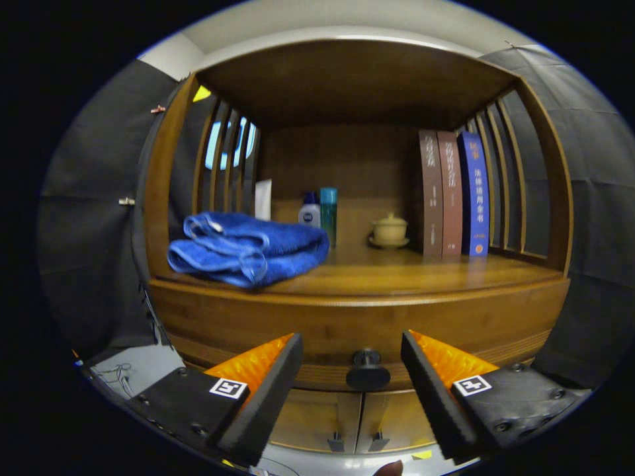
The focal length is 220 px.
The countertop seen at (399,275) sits 0.24 metres from the camera.
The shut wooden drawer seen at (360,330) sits 0.17 metres from the camera.
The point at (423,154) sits 0.33 metres from the camera.
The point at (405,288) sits 0.19 metres from the camera.
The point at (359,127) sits 0.51 metres from the camera.
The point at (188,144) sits 0.90 metres from the camera.
